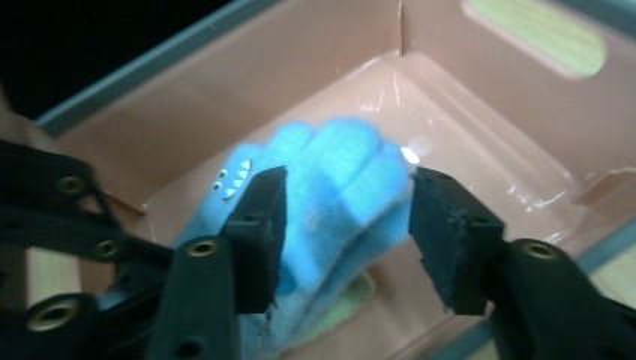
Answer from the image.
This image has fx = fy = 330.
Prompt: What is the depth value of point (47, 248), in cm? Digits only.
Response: 9.4

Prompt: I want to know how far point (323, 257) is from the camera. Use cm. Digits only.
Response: 12.1

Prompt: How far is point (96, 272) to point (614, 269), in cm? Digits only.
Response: 26.7

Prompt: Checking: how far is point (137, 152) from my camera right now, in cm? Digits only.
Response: 20.7

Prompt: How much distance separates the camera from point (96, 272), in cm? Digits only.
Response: 18.0

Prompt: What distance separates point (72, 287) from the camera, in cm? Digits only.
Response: 16.3

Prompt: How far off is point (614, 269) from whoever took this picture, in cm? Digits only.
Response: 15.6

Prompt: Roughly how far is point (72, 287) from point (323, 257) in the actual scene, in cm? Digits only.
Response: 13.5

